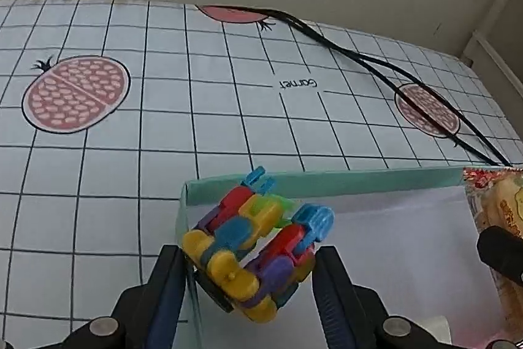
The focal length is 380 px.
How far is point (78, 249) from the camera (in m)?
0.148
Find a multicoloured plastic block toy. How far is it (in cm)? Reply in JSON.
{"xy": [255, 288], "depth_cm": 10.0}
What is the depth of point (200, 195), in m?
0.150
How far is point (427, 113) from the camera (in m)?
0.264
